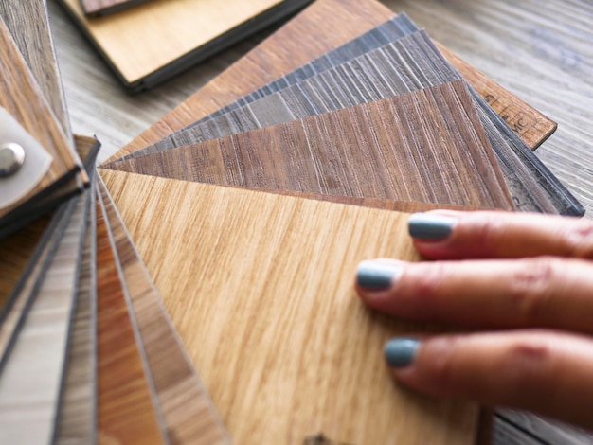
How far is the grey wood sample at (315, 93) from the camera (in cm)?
29.3
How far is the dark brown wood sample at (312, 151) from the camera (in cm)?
26.0
